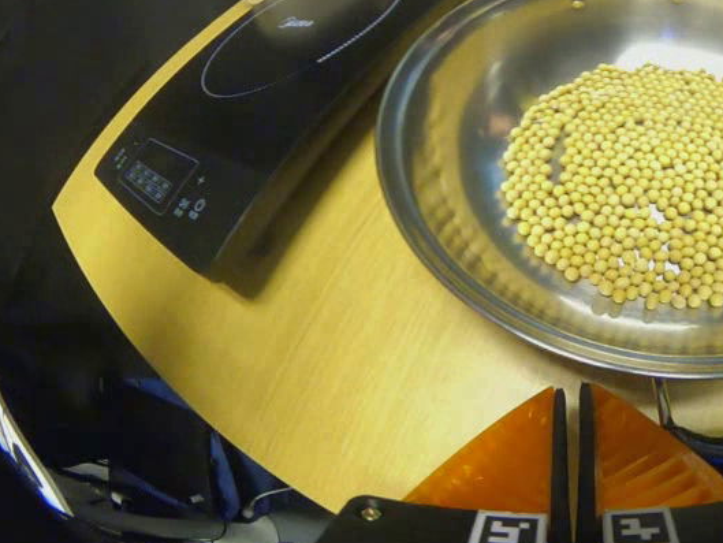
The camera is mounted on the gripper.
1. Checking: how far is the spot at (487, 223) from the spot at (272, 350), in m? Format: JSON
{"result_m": 0.149}
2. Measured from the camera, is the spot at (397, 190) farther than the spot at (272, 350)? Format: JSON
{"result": false}
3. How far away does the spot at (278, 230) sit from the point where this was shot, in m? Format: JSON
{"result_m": 0.292}
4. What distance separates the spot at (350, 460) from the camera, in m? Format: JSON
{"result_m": 0.206}
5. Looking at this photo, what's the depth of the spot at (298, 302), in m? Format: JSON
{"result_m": 0.259}
